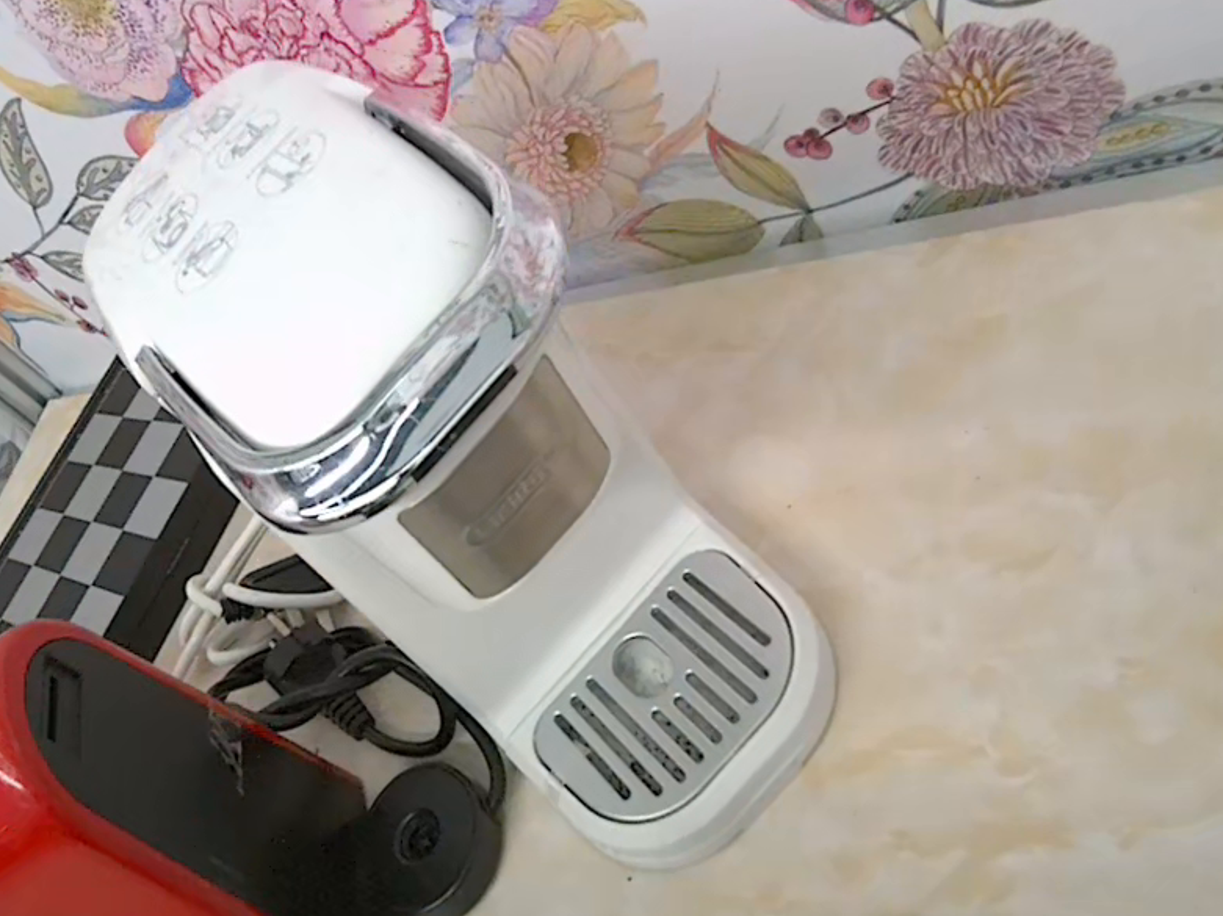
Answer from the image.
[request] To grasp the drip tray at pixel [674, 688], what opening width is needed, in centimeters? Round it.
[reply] 7cm, roughly.
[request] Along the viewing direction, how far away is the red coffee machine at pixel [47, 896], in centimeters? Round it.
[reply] Roughly 31cm.
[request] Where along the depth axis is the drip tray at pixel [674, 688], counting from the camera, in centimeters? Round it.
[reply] It's roughly 39cm from the lens.
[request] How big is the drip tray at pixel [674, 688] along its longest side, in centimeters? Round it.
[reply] That's around 10cm.
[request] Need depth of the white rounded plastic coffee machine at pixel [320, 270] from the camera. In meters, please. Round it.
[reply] It's 0.24m away.
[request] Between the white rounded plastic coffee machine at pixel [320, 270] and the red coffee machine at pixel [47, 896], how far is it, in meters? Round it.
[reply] ~0.19m
